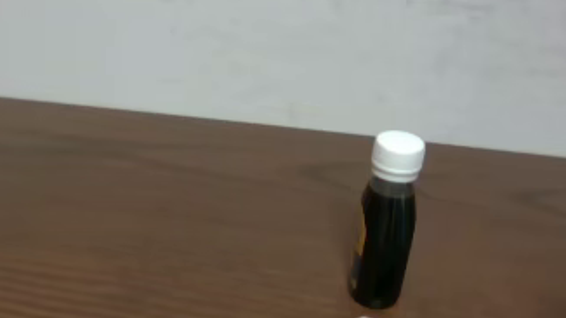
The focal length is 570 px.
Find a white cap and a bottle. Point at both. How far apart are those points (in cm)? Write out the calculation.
White cap: pixel (400, 148), depth ≈ 31.9 cm
Bottle: pixel (381, 254), depth ≈ 34.7 cm
Offset across the image ≈ 6.2 cm
Depth offset = 34.7 - 31.9 = 2.8 cm
Distance = √(offset across the image² + depth offset²) = √(6.2² + 2.8²) = 6.8 cm
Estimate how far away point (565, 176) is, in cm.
54.6
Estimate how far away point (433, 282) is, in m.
0.399
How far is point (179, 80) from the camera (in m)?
0.597
